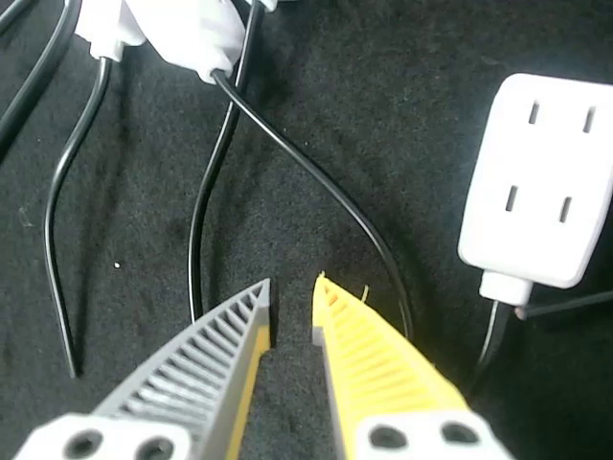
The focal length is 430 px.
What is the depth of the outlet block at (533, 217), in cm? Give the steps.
Real size ≈ 5.6 cm
Opposite edges: (511, 304), (570, 80)
Size in the image = sqrt((570 - 511)^2 + (304 - 80)^2) = 232 px
Depth = focal length * real size / size in the image = 430 * 5.6 / 232 = 10.4 cm
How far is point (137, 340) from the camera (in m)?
0.172
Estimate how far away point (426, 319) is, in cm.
13.6
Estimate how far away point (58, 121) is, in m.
0.184
